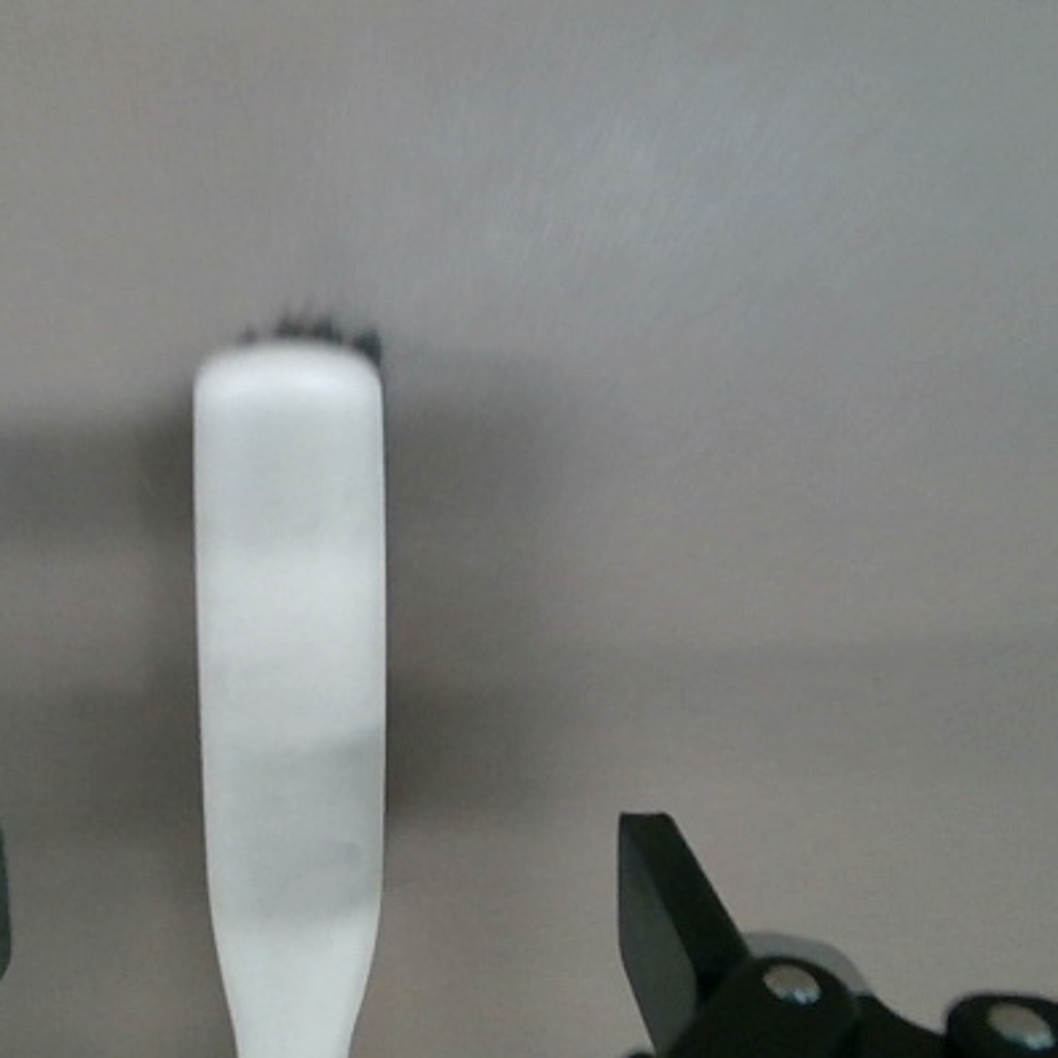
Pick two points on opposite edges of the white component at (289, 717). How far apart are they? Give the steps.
Actual span ~ 3.9 cm
Edges: (202, 717), (384, 717)
Apparent span = 384 - 202 = 182 px
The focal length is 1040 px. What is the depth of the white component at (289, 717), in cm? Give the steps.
Distance from the camera = focal length * actual span / apparent span = 1040 * 3.9 / 182 = 22.3 cm
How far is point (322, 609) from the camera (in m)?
0.209
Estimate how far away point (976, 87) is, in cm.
23.8
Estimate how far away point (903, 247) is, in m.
0.243
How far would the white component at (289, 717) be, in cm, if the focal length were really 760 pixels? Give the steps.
Distance from the camera = focal length * actual span / apparent span = 760 * 3.9 / 182 = 16.3 cm
